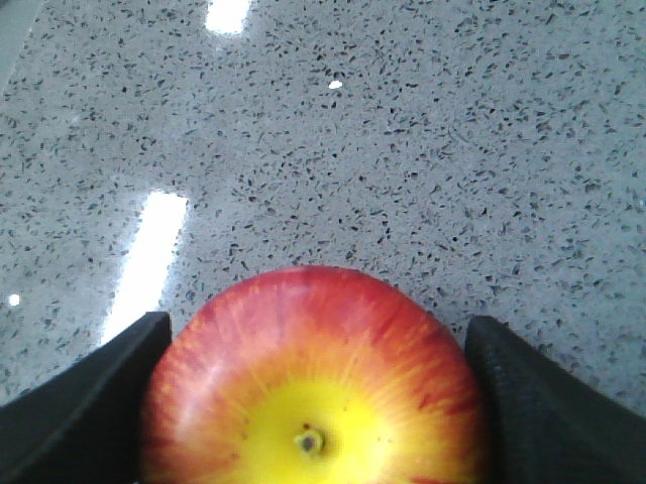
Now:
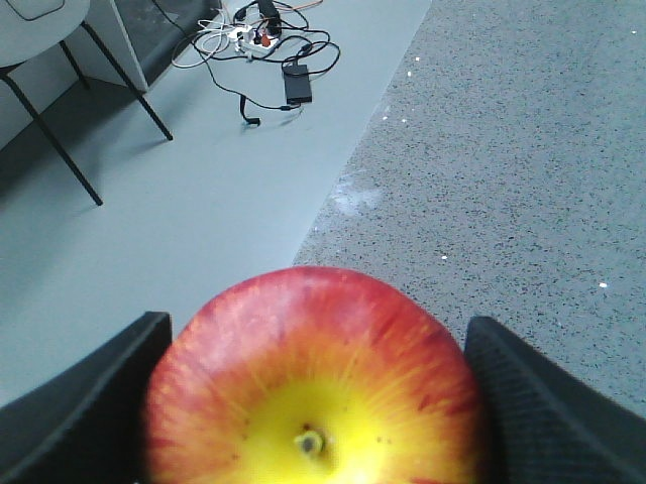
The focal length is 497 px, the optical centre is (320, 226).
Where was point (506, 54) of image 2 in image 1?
out of view
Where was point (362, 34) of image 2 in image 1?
out of view
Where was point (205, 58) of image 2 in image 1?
out of view
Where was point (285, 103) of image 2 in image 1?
out of view
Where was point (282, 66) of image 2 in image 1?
out of view
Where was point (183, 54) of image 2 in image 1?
out of view
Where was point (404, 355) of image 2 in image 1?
moved
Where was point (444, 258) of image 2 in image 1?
[338, 88]
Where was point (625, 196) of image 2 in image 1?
out of view
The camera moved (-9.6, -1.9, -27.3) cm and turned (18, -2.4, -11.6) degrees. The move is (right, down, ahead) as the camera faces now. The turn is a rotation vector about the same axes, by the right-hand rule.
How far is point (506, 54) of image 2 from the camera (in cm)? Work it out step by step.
In image 1: out of view, so can't triangulate
Depth by eye ≈ 64.4 cm
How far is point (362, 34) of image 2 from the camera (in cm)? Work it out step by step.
In image 1: out of view, so can't triangulate
Depth by eye ≈ 214.3 cm
